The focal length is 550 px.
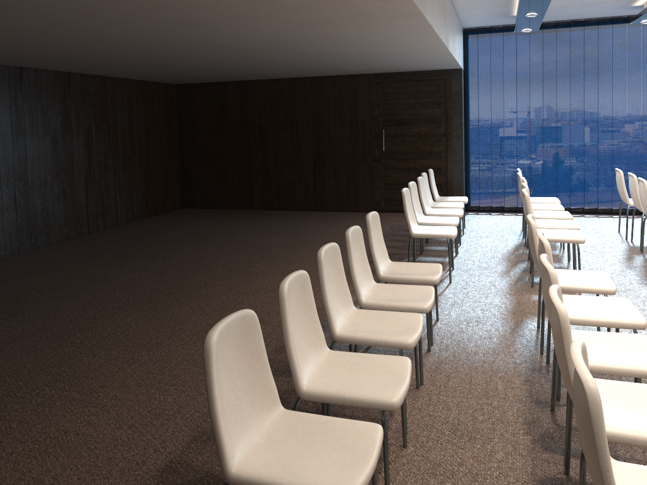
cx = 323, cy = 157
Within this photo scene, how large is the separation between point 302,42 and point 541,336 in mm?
3652

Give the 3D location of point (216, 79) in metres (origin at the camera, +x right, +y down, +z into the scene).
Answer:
(-1.94, -1.41, 10.01)

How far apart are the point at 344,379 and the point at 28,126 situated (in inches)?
259

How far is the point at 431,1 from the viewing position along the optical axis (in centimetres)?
504

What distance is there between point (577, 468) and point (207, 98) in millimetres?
9211

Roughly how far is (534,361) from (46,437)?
2915 millimetres

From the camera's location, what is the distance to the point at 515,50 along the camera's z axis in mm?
9192

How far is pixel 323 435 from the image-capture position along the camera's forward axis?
6.58 feet

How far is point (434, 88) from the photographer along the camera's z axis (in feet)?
31.0

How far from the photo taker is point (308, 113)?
33.1ft

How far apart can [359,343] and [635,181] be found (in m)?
5.11

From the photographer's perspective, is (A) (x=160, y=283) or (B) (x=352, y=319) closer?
(B) (x=352, y=319)

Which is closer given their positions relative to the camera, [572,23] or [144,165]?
[572,23]

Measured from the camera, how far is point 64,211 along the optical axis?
8.03m

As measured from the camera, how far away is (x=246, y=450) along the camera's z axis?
190 centimetres

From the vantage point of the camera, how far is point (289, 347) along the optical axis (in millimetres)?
2343

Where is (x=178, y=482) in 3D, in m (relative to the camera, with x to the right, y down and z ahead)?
(-0.65, 1.46, 2.48)

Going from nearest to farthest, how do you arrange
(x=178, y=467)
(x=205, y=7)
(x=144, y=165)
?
(x=178, y=467) < (x=205, y=7) < (x=144, y=165)

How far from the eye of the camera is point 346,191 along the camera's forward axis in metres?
9.96

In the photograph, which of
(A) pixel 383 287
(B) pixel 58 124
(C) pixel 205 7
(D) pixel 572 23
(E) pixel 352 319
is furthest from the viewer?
(D) pixel 572 23

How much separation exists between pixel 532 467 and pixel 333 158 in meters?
7.64

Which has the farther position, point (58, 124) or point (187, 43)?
point (58, 124)

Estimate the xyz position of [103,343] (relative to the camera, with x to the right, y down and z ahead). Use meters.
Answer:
(-1.64, 1.39, 4.14)
